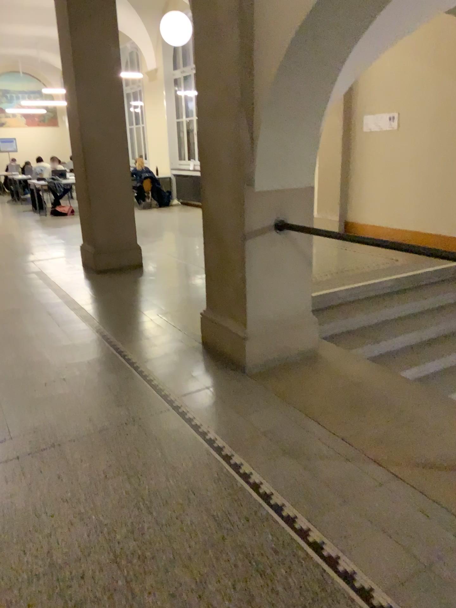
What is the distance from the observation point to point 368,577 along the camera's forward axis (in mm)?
1681

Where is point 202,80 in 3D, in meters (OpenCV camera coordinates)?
(-0.16, -1.37, 3.19)

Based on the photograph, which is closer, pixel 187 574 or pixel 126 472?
pixel 187 574

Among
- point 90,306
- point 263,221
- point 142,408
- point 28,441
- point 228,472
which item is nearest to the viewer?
point 228,472

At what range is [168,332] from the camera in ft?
13.1

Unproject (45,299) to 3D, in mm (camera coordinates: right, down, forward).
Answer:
(-1755, 19, 4859)

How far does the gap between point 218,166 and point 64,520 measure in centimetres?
212

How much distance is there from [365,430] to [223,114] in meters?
1.95

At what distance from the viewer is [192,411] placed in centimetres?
281

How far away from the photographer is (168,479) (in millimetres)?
2229

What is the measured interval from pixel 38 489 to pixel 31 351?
1.67 metres

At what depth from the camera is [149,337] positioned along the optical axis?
3.91 m

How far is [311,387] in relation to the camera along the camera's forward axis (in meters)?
3.05

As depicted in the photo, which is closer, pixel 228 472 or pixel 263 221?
pixel 228 472

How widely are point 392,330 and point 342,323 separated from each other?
1.64ft

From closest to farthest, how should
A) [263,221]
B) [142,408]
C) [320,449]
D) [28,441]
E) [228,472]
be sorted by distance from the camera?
[228,472] < [320,449] < [28,441] < [142,408] < [263,221]

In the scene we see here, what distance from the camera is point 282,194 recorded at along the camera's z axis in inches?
122

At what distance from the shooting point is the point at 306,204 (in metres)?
3.25

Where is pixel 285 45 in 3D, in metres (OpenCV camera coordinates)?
(0.30, -1.29, 2.57)

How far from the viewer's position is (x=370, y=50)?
9.39 feet

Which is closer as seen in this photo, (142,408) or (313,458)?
(313,458)

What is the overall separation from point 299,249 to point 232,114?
0.95 meters

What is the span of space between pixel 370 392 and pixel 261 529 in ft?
4.27
